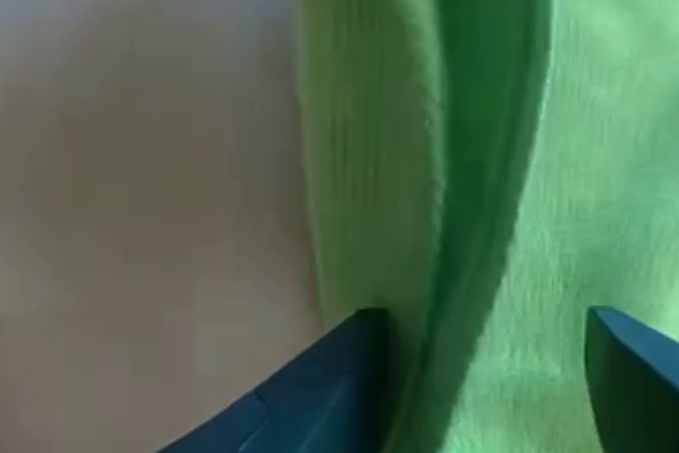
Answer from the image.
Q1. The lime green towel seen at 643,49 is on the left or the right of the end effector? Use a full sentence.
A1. Relative to the end effector, the lime green towel seen at 643,49 falls on the right.

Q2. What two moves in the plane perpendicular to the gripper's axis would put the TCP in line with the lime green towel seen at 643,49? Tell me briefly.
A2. You'd move 45 mm right and 38 mm up.

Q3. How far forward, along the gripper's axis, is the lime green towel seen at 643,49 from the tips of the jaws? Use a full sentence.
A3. Along the tool axis, the lime green towel seen at 643,49 sits beyond the tool tip by 81 mm.

